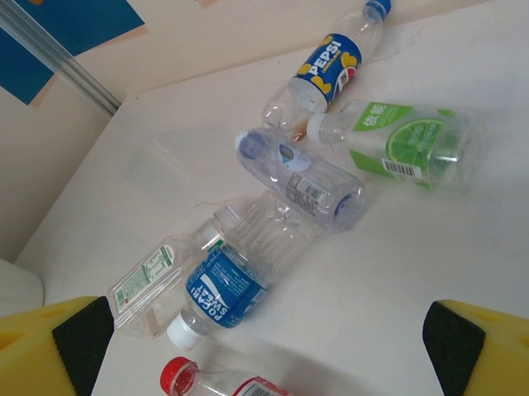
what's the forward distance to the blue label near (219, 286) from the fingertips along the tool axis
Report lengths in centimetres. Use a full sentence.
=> In the pointing direction, the distance still to close between the jaws and the blue label near (219, 286) is 14.0 centimetres.
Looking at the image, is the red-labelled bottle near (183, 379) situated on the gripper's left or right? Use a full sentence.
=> To reach the red-labelled bottle near (183, 379), the hand has to go left.
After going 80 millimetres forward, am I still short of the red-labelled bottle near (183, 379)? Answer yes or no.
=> Yes.
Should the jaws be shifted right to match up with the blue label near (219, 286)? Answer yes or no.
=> No.
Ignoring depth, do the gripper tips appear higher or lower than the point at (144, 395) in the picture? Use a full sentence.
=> The gripper tips are higher in the picture.
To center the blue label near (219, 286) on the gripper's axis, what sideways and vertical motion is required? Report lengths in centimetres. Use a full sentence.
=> It's 3.9 centimetres left and 11.6 centimetres down in the gripper's frame.
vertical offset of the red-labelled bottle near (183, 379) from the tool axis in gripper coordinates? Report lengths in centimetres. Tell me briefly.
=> It's 17.9 centimetres down.
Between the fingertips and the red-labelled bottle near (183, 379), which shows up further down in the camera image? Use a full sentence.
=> The red-labelled bottle near (183, 379) is further down in the camera image.
